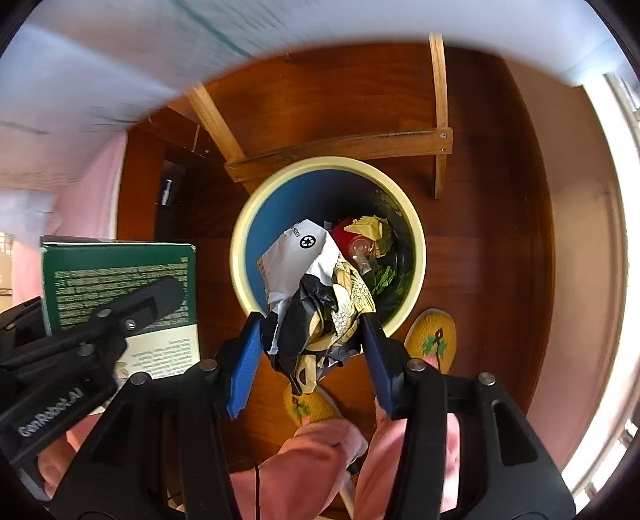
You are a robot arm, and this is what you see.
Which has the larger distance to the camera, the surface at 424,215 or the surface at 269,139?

the surface at 269,139

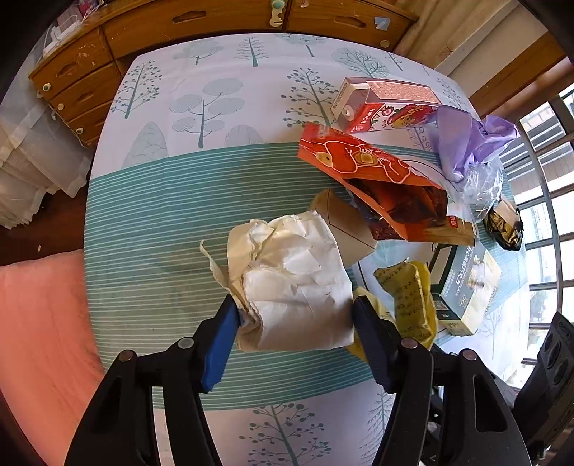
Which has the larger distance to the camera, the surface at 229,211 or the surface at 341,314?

the surface at 229,211

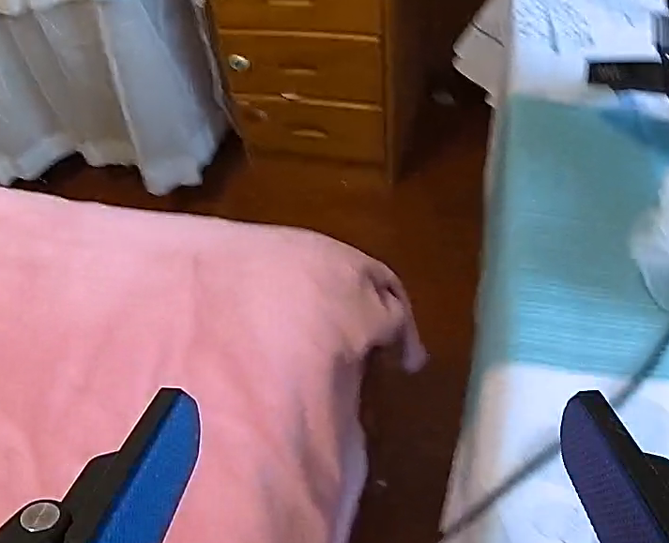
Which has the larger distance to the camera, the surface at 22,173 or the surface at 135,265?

the surface at 22,173

